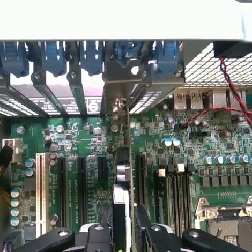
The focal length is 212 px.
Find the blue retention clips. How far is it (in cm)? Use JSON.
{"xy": [53, 56], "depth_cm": 10.6}
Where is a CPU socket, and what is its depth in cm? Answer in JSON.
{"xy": [229, 219], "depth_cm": 22.3}
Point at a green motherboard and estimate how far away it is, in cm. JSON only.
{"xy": [191, 149], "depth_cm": 23.0}
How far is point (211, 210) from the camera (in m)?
0.22
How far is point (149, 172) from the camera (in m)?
0.23
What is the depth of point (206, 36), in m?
0.08
